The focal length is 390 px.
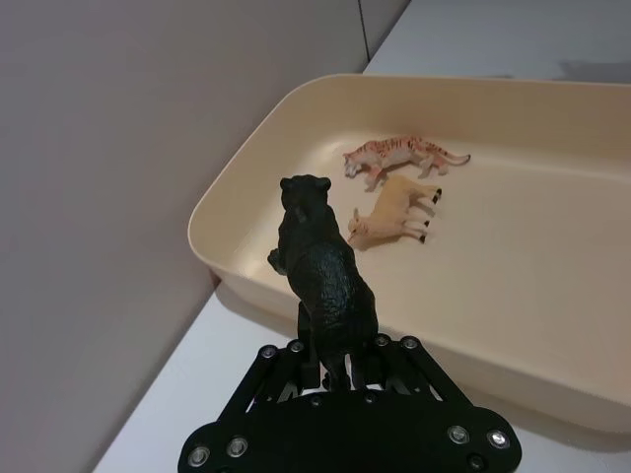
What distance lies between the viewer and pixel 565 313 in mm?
270

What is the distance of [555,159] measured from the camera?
13.85 inches

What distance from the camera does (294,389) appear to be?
144mm

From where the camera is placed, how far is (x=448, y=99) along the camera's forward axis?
362 mm

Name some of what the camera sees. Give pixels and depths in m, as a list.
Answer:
- black panther toy (320,267): 0.153 m

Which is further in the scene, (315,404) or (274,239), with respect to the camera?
(274,239)

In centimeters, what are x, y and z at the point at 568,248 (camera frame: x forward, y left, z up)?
(30.3, -19.7, -1.4)

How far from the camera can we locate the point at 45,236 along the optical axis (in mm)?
215

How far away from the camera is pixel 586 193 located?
0.330 meters

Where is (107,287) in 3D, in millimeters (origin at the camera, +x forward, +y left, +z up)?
(256, 139, -37)

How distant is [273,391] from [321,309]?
0.111 feet

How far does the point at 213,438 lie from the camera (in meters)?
0.106

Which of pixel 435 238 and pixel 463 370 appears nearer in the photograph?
pixel 463 370

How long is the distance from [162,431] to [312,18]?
1.344 ft

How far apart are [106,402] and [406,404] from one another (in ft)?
0.804

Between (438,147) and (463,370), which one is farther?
(438,147)

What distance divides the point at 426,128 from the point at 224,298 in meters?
0.259

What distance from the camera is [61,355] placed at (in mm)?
235
